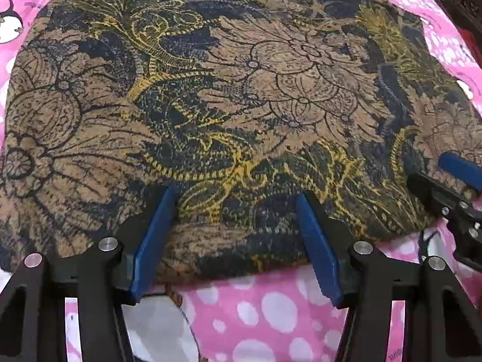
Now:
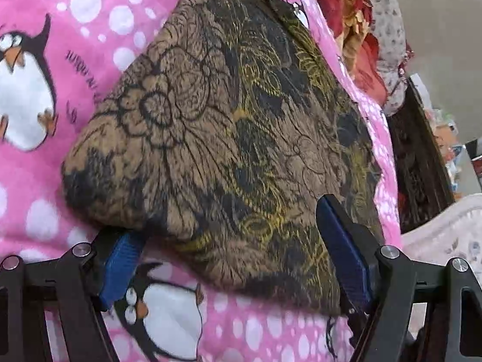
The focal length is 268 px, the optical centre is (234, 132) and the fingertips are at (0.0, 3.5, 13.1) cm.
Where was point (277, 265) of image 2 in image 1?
[243, 230]
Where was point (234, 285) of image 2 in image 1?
[183, 273]
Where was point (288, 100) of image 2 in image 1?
[218, 23]
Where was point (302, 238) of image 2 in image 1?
[296, 170]
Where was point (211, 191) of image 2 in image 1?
[121, 193]
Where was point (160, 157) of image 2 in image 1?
[32, 202]
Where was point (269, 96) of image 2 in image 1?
[188, 35]
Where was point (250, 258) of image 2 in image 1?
[194, 237]
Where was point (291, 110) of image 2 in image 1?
[226, 30]
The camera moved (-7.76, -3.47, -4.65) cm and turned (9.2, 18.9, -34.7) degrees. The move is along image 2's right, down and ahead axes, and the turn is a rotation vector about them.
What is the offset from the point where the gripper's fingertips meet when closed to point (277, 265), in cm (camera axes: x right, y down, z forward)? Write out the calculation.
Same point in image 1: (243, 230)
Lens distortion: large, but it has little effect on this depth
Without the rotation = (243, 230) rotated by (-9.2, -18.9, 34.7) degrees = (72, 247)
Disparity in x = 72 - 277 = -205 px
Pixels from centre = 72 - 234 = -162 px
Depth = (focal length * move right - pixels from centre * move ahead) / disparity = (268 * (-7.76) - (-162) * (-4.65)) / (-205) = (-2079.68 - 753.3) / (-205) = -2832.98 / (-205) = 13.8 cm
Right of the camera: about 2.4 cm
Down from the camera: about 7.6 cm
From the fingertips = (right, down, depth) - fingertips = (2.4, 7.6, 13.8) - (0.0, 3.5, 13.1) = (2.4, 4.1, 0.7) cm
Would closing now pinch that exact spot? no
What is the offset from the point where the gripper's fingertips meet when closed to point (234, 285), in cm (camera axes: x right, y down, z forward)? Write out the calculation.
Same point in image 1: (183, 273)
Lens distortion: large, but it has little effect on this depth
Without the rotation = (183, 273) rotated by (-9.2, -18.9, 34.7) degrees = (-40, 262)
Disparity in x = -40 - 234 = -274 px
Pixels from centre = -40 - 234 = -274 px
Depth = (focal length * move right - pixels from centre * move ahead) / disparity = (268 * (-7.76) - (-274) * (-4.65)) / (-274) = (-2079.68 - 1274.1) / (-274) = -3353.78 / (-274) = 12.2 cm
Right of the camera: about 0.0 cm
Down from the camera: about 7.9 cm
From the fingertips = (right, down, depth) - fingertips = (0.0, 7.9, 12.2) - (0.0, 3.5, 13.1) = (0.0, 4.4, -0.9) cm
Would closing now pinch that exact spot? no
